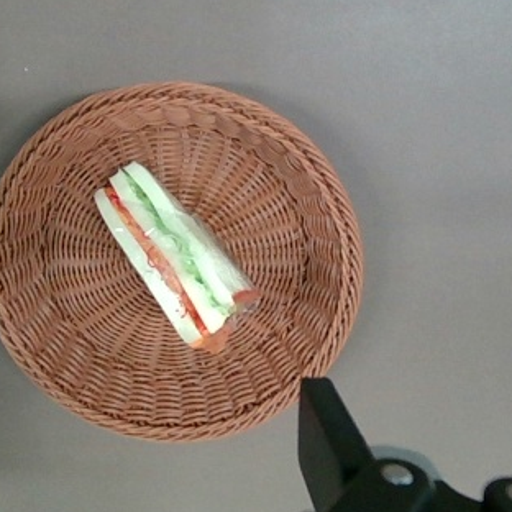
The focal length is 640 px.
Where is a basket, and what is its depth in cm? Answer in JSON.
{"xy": [64, 312], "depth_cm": 54.3}
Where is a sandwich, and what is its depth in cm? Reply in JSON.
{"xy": [171, 253], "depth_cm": 44.4}
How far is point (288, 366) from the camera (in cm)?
52.1
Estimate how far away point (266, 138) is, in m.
0.467
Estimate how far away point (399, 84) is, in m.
0.506
